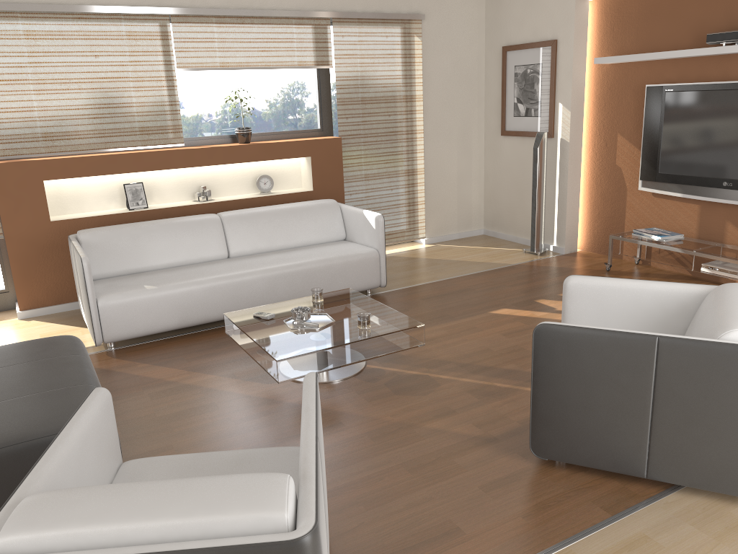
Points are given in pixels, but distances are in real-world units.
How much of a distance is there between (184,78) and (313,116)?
1264mm

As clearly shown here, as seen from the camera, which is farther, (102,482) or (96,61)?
(96,61)

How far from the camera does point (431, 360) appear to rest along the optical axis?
389 centimetres

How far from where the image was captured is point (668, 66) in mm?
5229

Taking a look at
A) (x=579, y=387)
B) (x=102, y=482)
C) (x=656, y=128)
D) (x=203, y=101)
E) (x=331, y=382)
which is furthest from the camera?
(x=203, y=101)

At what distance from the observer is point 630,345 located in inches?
95.7

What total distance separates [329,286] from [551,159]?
271 centimetres

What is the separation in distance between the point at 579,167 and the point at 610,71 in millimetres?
889

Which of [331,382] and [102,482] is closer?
[102,482]

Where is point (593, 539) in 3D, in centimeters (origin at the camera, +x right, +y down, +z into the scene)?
(80, 94, 229)

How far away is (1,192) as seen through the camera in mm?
4759

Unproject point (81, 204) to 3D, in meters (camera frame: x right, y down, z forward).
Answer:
(-2.38, -0.60, 5.27)

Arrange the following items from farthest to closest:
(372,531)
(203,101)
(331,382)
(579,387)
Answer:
(203,101) → (331,382) → (579,387) → (372,531)

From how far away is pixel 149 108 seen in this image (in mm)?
5220

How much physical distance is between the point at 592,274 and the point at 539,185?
1.07m

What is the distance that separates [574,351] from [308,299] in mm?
2060

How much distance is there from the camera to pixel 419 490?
2.62 meters

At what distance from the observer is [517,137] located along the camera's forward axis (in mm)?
6547

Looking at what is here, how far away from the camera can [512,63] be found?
252 inches

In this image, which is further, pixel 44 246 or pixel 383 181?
pixel 383 181

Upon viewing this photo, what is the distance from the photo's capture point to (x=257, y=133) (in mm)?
5955

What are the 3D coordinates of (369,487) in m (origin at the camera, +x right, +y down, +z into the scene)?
(0.00, 0.87, 2.66)

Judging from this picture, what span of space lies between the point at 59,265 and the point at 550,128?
178 inches
